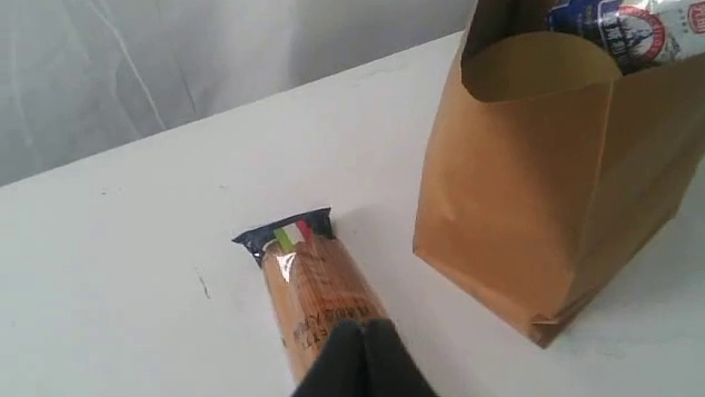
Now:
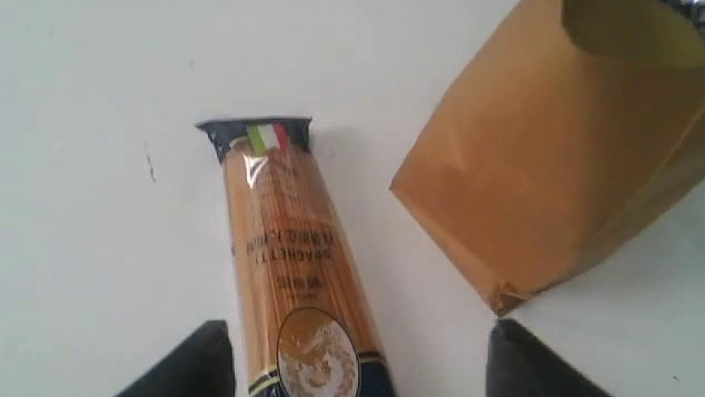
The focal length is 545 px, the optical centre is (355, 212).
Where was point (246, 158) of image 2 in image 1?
[278, 257]
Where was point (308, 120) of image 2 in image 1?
[327, 210]
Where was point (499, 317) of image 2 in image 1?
[544, 349]
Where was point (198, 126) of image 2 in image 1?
[235, 240]
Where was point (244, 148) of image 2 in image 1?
[274, 249]
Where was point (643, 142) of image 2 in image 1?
[569, 157]
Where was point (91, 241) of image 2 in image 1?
[164, 363]
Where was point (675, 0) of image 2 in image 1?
[585, 27]
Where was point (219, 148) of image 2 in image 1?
[256, 254]
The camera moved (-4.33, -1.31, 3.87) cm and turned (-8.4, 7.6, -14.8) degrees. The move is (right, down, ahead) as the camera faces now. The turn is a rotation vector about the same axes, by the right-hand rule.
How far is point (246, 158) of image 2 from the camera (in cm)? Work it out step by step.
Same point in image 1: (278, 257)
Lens distortion: small
Corrected for the turn = (278, 257) rotated by (8.4, -7.6, 14.8) degrees = (204, 147)
Parallax in x = 204 - 246 = -42 px
Pixels from centre = 204 - 355 = -151 px
Depth = (focal length · move right - pixels from centre · move ahead) / parallax = (545 · (-4.33) - (-151) · 3.87) / (-42) = (-2359.85 - (-584.37)) / (-42) = -1775.48 / (-42) = 42.3 cm
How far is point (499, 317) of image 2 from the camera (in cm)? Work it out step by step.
Same point in image 1: (544, 349)
Lens distortion: small
Corrected for the turn = (544, 349) rotated by (8.4, -7.6, 14.8) degrees = (434, 296)
Parallax in x = 434 - 499 = -65 px
Pixels from centre = 434 - 355 = 79 px
Depth = (focal length · move right - pixels from centre · move ahead) / parallax = (545 · (-4.33) - 79 · 3.87) / (-65) = (-2359.85 - 305.73) / (-65) = -2665.58 / (-65) = 41.0 cm
